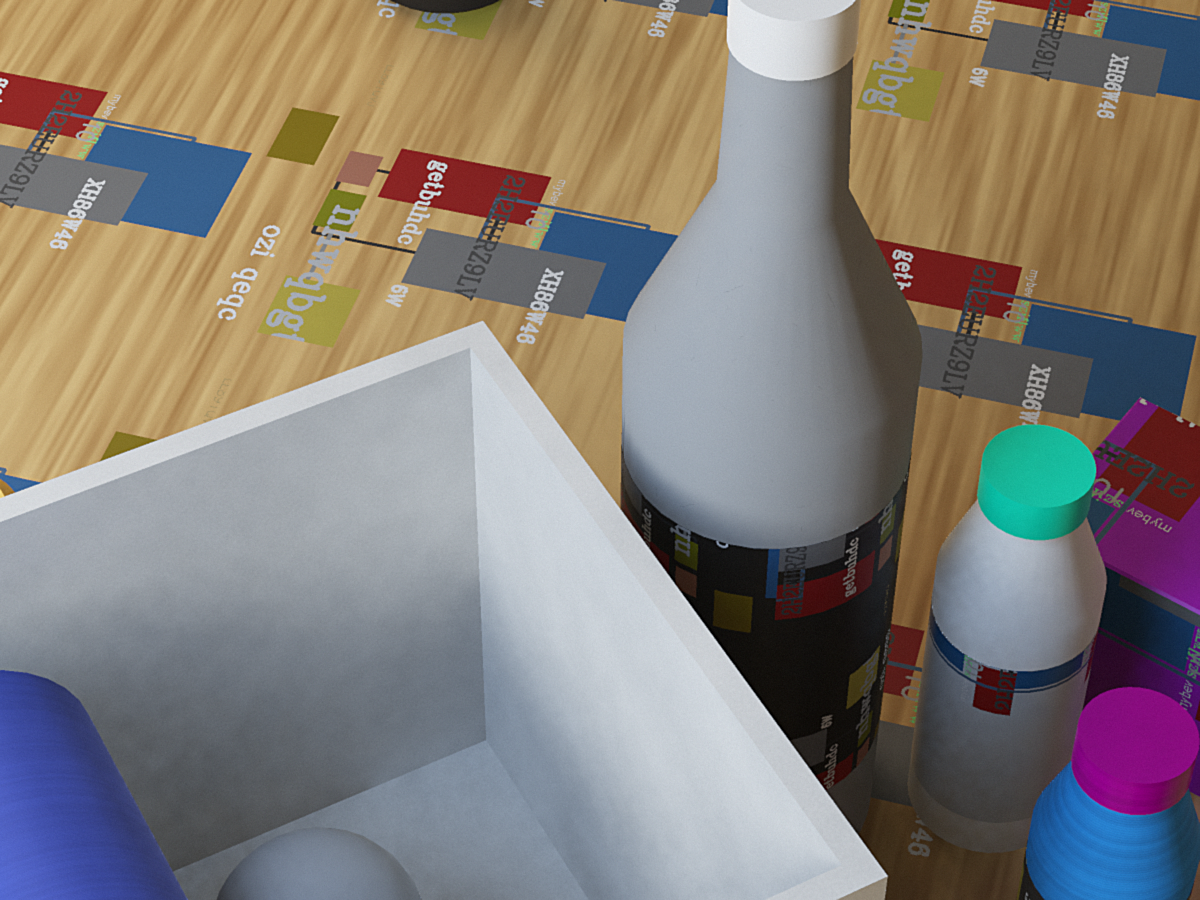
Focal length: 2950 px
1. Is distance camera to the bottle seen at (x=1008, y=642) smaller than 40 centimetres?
No.
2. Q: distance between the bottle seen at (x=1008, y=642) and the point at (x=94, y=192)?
42.1 centimetres.
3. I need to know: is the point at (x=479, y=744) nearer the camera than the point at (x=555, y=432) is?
No.
